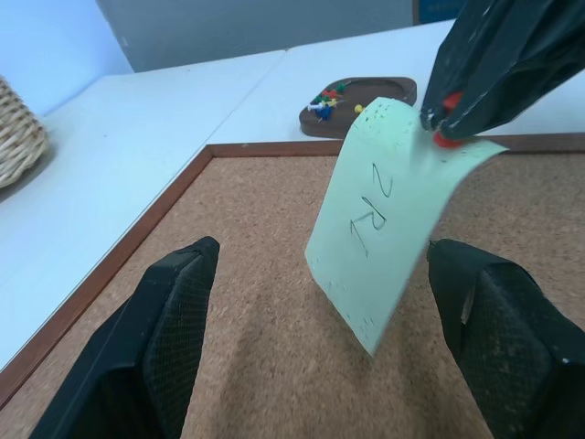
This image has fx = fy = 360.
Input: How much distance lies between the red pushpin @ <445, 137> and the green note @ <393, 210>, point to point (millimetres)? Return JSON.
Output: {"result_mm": 26}
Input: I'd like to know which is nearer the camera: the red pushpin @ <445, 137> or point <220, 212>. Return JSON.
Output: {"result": "red pushpin @ <445, 137>"}
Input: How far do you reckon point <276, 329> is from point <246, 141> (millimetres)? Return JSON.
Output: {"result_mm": 200}
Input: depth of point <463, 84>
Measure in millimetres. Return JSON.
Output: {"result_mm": 87}
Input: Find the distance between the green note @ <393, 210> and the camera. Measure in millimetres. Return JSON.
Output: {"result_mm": 106}
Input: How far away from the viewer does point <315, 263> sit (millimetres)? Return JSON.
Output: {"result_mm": 152}
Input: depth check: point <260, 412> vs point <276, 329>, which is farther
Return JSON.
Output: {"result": "point <276, 329>"}
